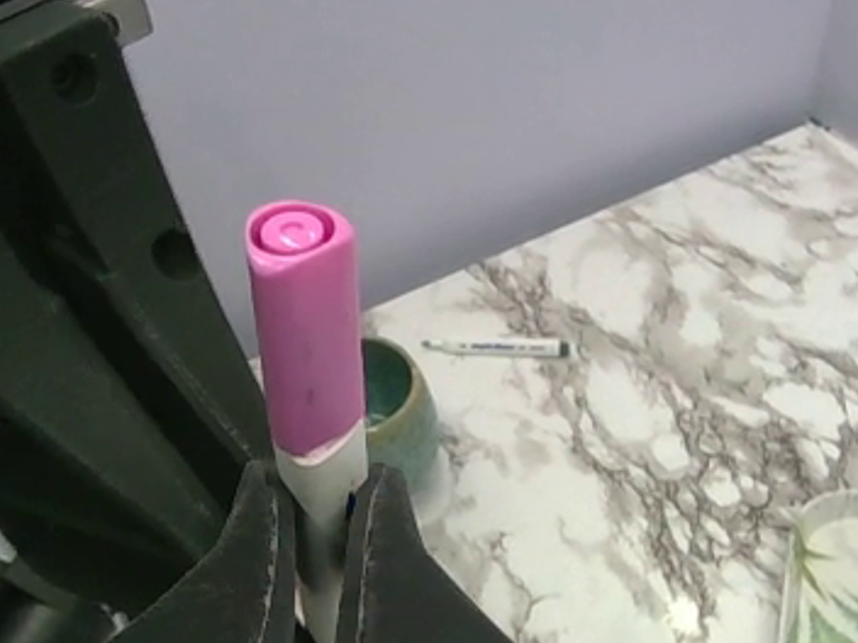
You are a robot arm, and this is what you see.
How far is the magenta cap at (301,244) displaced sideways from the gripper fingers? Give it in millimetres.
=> 2 left
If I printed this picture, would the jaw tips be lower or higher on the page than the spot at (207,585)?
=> higher
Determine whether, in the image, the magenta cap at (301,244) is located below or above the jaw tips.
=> above
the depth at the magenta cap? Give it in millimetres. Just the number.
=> 102
